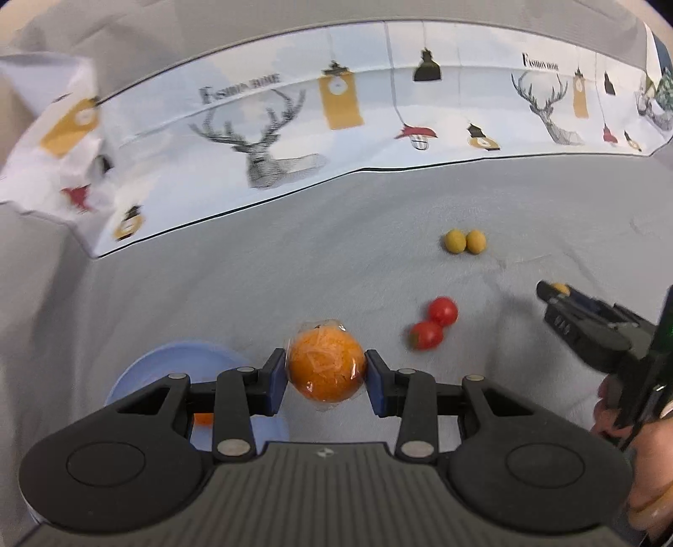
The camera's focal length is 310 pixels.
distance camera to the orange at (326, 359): 0.126 m.
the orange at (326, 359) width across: 0.033 m.
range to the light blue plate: 0.280 m.
